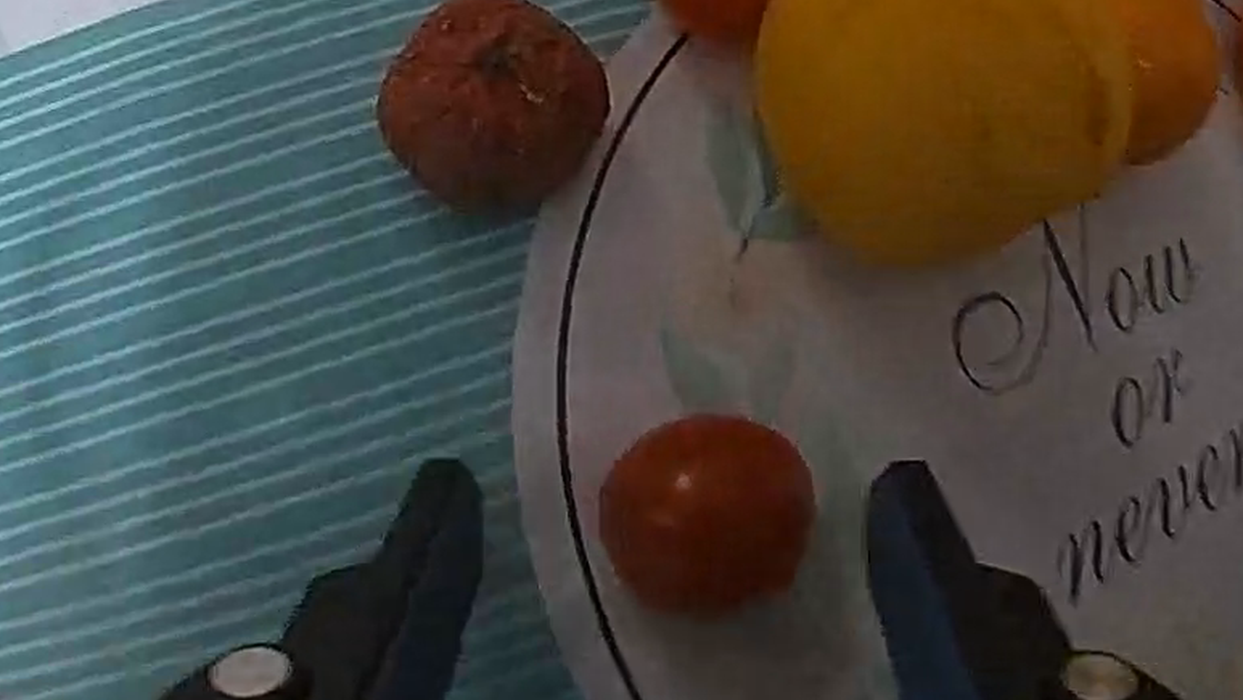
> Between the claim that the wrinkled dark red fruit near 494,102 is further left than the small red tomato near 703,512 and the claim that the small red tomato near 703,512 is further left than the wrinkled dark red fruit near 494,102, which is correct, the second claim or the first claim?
the first claim
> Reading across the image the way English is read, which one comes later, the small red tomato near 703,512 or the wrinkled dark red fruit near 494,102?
the small red tomato
